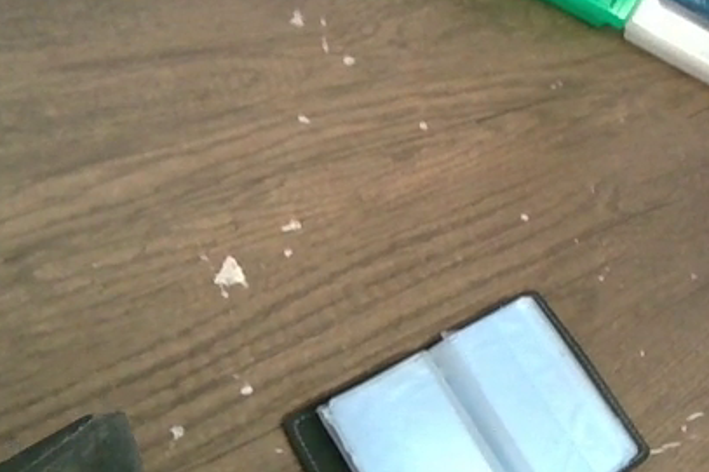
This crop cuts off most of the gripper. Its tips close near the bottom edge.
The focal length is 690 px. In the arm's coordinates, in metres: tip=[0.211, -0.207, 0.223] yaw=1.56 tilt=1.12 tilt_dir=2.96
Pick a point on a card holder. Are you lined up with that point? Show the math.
Card holder: at (450, 458)
Going straight down, the gripper lands: below the image
Error right in the image ≈ 0.071 m
Error up in the image ≈ 0.065 m
Image right, in the arm's axes = (cos(yaw), sin(yaw)) = (cos(1.56), sin(1.56)) = (0.011, 1.000)
Image up, in the arm's axes = (-sin(yaw), cos(yaw)) = (-1.000, 0.011)
Move = error right * image right + error up * image up = 0.071 * (0.011, 1.000) + 0.065 * (-1.000, 0.011) = (-0.064, 0.072) m
Goal = tip + move = (0.211, -0.207) + (-0.064, 0.072) = (0.147, -0.135) m
Distance to move = sqrt((-0.064)^2 + 0.072^2) = 0.096 m
Lined up (within 0.02 m)? 0.096 >= 0.02, so no
